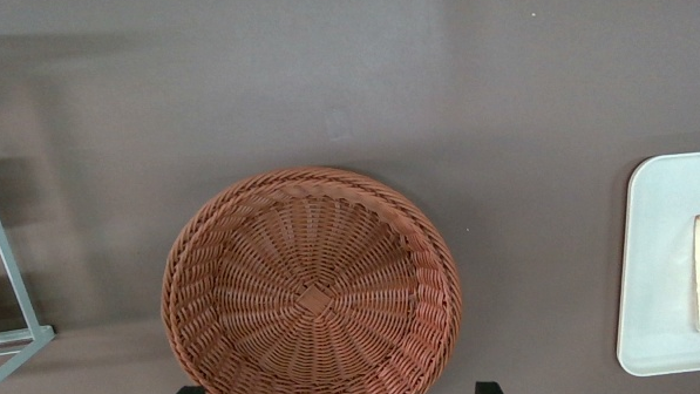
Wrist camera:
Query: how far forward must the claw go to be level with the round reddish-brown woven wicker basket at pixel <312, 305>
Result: 0.323 m.
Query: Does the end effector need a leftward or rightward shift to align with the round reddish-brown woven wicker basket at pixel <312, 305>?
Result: Left.
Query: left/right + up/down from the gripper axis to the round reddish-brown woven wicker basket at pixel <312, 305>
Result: 0.051 m left and 0.091 m down.
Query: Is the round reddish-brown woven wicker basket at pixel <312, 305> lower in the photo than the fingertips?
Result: No.
